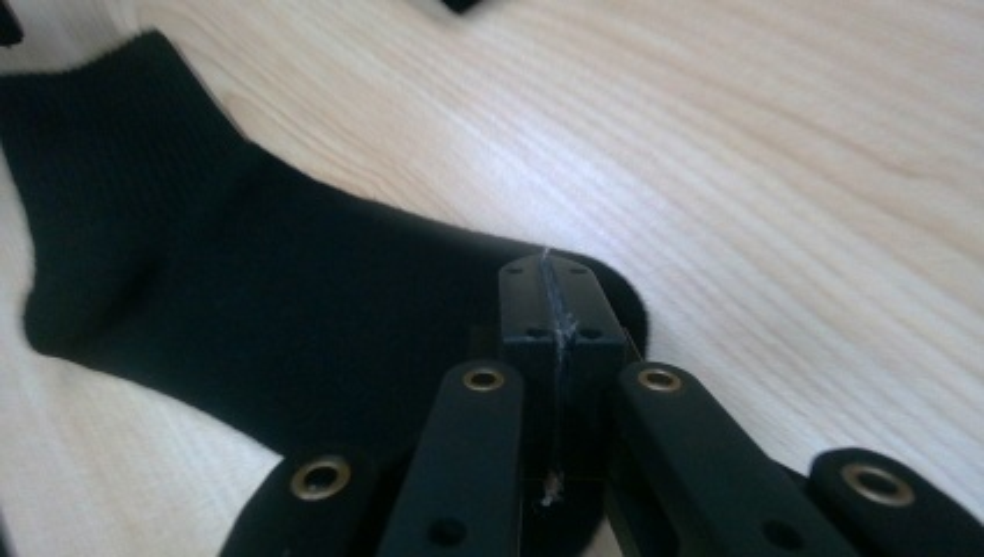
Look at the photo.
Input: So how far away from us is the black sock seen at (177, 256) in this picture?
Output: 6.5 inches
